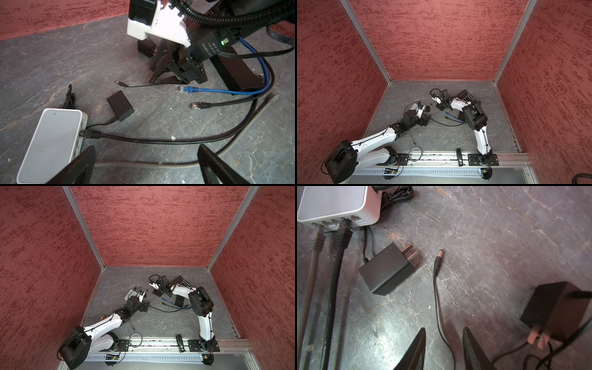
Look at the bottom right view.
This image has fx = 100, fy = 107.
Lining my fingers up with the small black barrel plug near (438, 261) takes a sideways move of 0.004 meters to the left.
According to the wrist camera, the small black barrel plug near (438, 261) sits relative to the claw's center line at 0.042 meters up.
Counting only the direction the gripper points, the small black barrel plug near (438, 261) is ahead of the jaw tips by 0.069 meters.
